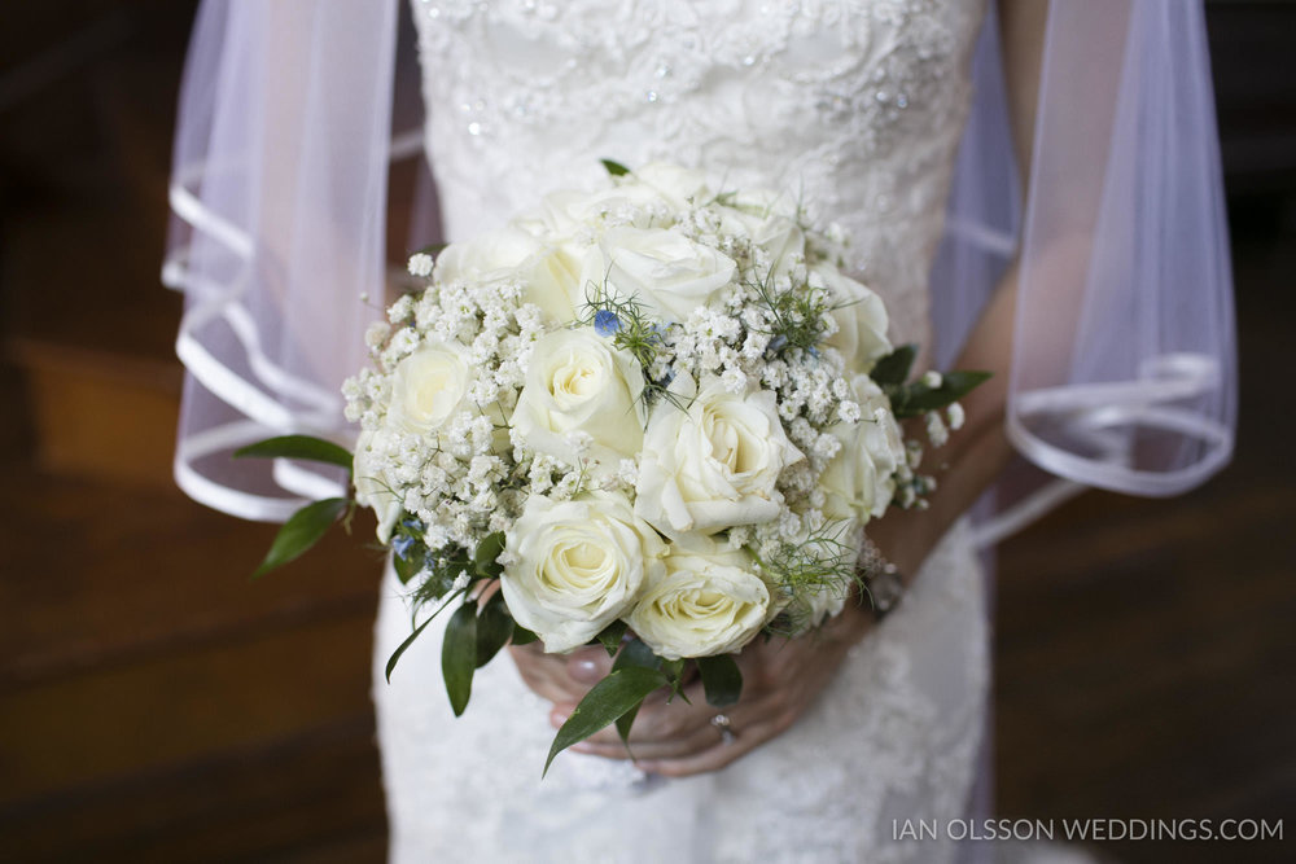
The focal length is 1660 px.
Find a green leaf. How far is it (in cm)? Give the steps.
Pixel: (605, 706)
Edges: (541, 773), (655, 670)
Size in pixels = √((655 - 541)² + (773 - 670)²) = 154 px
Physical size ≈ 7.2 cm
Distance from the camera = focal length × physical size / size in pixels = 1660 × 7.2 / 154 = 77.6 cm
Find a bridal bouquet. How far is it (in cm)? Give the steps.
Pixel: (630, 437)
Edges: (262, 566), (977, 375)
Size in pixels = √((977 - 262)² + (566 - 375)²) = 740 px
Physical size ≈ 34.0 cm
Distance from the camera = focal length × physical size / size in pixels = 1660 × 34.0 / 740 = 76.3 cm
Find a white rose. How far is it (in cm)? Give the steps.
Pixel: (712, 460)
Edges: (648, 521), (774, 400)
Size in pixels = √((774 - 648)² + (521 - 400)²) = 175 px
Physical size ≈ 7.7 cm
Distance from the camera = focal length × physical size / size in pixels = 1660 × 7.7 / 175 = 73.0 cm
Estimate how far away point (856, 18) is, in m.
0.939
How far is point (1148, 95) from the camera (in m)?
1.071
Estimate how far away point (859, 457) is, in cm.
78.2
